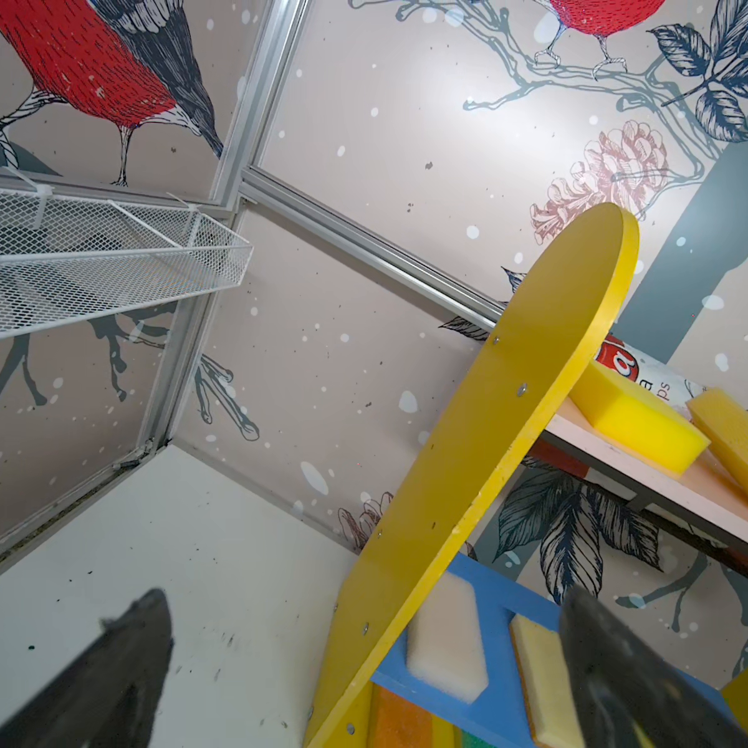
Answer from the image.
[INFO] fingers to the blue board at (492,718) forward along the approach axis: 14.4cm
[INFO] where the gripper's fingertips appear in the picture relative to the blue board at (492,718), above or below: Above
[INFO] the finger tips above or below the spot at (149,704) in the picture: Above
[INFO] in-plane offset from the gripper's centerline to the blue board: Right by 12.0cm, down by 35.2cm
